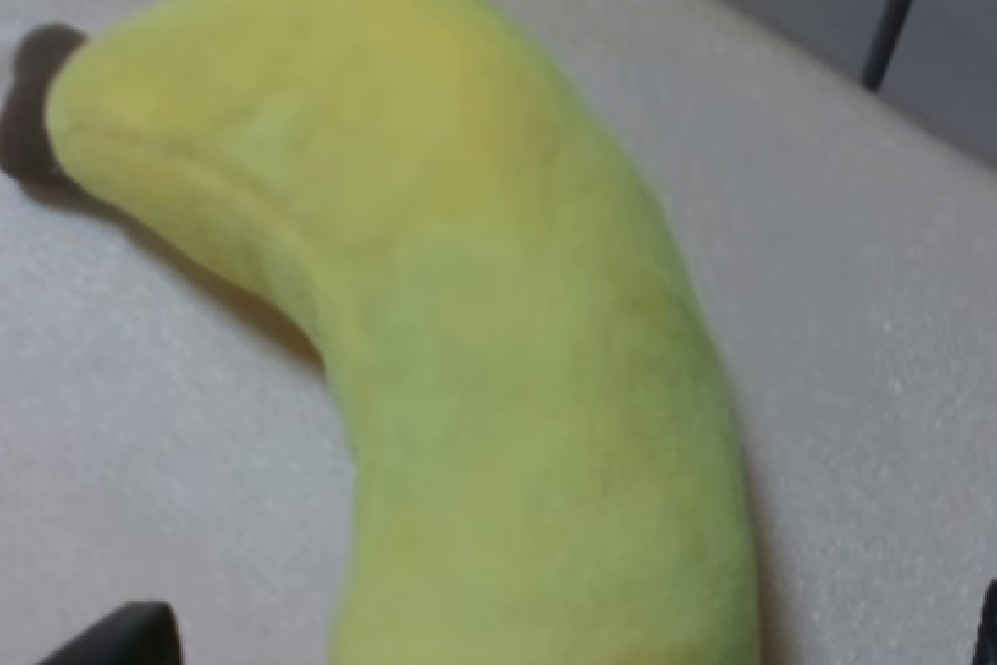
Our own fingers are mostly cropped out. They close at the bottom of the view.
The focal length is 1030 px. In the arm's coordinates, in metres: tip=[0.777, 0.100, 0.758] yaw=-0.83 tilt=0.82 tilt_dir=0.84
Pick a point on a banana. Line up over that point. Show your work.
Banana: pixel (527, 435)
Where the gripper would land: (566, 660)
Error right in the image ~ -0.002 m
Error up in the image ~ 0.017 m
Image right, in the arm's axes = (cos(yaw), sin(yaw)) = (cos(-0.83), sin(-0.83)) = (0.675, -0.738)
Image up, in the arm's axes = (-sin(yaw), cos(yaw)) = (0.738, 0.675)
Move = error right * image right + error up * image up = -0.002 * (0.675, -0.738) + 0.017 * (0.738, 0.675) = (0.011, 0.013) m
Goal = tip + move = (0.777, 0.100) + (0.011, 0.013) = (0.788, 0.113) m
Length of the move = sqrt(0.011**2 + 0.013**2) = 0.017 m
Lined up before the move (within 0.02 m)? 0.017 < 0.02, so yes
